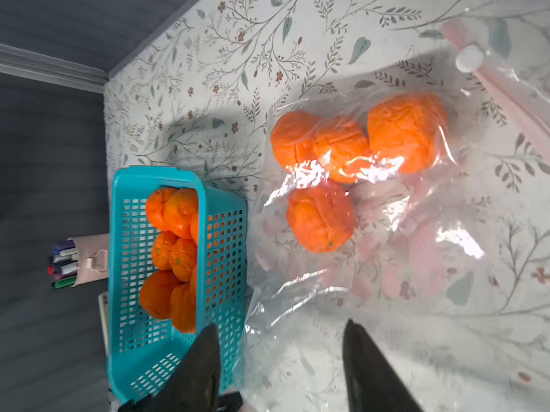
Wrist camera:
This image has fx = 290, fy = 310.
The estimated width of the orange near (320, 208) is 7.0 cm.
distance from the teal basket near (149, 347) to the orange near (320, 208) is roughly 45.5 cm
Comparing the orange near (320, 208) with the teal basket, the object at greater depth is the teal basket.
